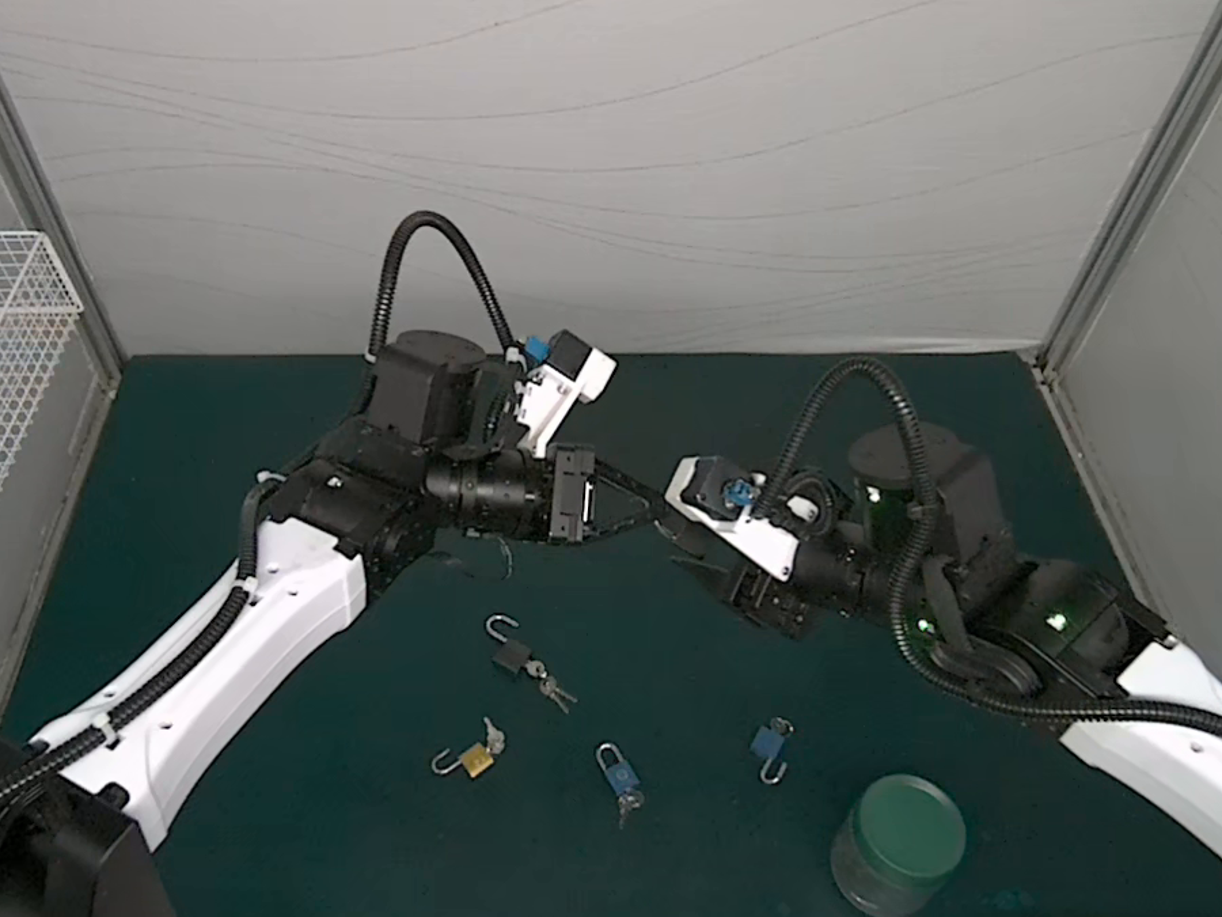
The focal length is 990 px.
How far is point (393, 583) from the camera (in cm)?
60.1
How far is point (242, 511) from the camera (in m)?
0.561
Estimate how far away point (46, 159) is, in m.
1.053
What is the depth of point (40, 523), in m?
1.114
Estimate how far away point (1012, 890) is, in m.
0.837
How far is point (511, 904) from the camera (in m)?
0.846
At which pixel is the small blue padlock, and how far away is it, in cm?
(769, 741), 92.3 cm
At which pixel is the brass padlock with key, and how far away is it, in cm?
(481, 758), 90.6 cm
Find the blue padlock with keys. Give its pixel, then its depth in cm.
(623, 781), 89.4 cm
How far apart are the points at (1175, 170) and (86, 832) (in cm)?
115.3
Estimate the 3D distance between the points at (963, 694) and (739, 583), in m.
0.164
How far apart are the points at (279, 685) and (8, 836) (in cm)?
13.9
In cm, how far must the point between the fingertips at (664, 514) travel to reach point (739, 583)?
9.5
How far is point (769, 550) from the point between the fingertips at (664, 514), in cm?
11.0
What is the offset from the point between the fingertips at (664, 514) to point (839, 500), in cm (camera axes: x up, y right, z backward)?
1.3, 10.8, 6.0
